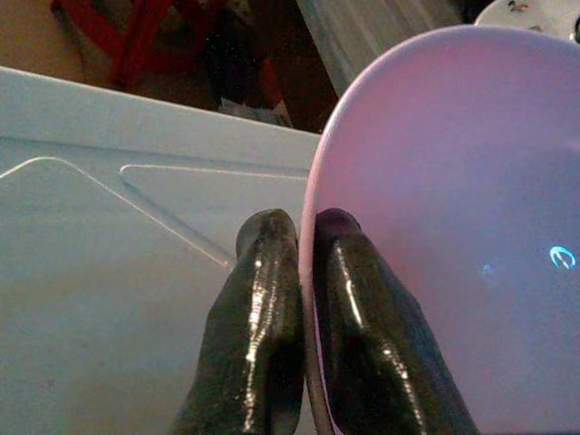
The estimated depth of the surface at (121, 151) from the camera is 125 mm.
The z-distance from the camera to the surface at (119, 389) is 95 mm.
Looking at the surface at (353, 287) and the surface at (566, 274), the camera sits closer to the surface at (353, 287).
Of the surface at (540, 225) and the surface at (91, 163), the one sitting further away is the surface at (540, 225).
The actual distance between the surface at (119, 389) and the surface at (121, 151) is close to 74 mm.
